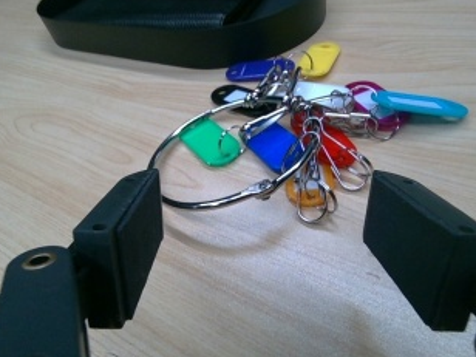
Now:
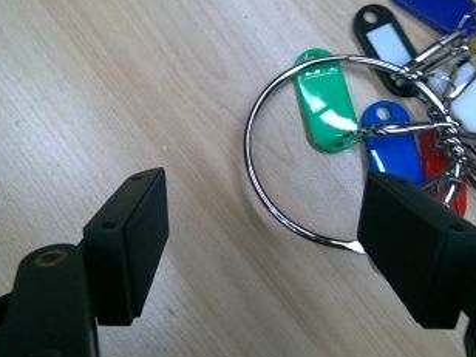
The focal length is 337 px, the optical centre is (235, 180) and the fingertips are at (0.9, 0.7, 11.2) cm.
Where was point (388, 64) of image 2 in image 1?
[237, 101]
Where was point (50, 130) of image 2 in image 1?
out of view
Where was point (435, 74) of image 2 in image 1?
[269, 87]
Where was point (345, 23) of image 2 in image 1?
[207, 103]
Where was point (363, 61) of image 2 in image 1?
[221, 108]
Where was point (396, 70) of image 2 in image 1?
[244, 100]
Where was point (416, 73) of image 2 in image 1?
[258, 93]
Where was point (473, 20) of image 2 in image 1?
[285, 62]
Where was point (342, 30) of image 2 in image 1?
[206, 106]
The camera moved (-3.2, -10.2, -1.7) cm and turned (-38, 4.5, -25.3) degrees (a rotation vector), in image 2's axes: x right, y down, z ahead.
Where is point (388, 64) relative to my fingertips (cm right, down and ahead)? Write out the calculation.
Match in image 1: (237, 101)
Lens distortion: small
With the camera's turn undone = (237, 101) rotated by (38, -4.5, 25.3) degrees = (324, -218)
Shift in y = -218 - 64 = -282 px
Pixels from centre = -218 - 180 = -398 px
Depth = (focal length * move down - pixels from centre * move ahead) / shift = (337 * (-10.2) - (-398) * (-1.7)) / (-282) = (-3437.4 - 676.6) / (-282) = -4114 / (-282) = 14.6 cm
Right of the camera = (x - centre x) * depth / focal length = (388 - 235) * 14.6 / 337 = 6.6 cm
Down from the camera = (y - centre y) * depth / focal length = (64 - 180) * 14.6 / 337 = -5.0 cm
From the fingertips = (right, down, depth) - fingertips = (6.6, -5.0, 14.6) - (0.9, 0.7, 11.2) = (5.7, -5.7, 3.4) cm
Is that point where the fingertips would close? no
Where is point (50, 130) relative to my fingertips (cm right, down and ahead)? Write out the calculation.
Match in image 1: out of view, so can't triangulate
Depth by eye: about 14.4 cm
Right of the camera = (x - centre x) * depth / focal length = (50 - 235) * 14.4 / 337 = -7.9 cm
Down from the camera = (y - centre y) * depth / focal length = (130 - 180) * 14.4 / 337 = -2.1 cm
From the fingertips = (right, down, depth) - fingertips = (-7.9, -2.1, 14.4) - (0.9, 0.7, 11.2) = (-8.8, -2.8, 3.2) cm
Is that point where the fingertips would close? no
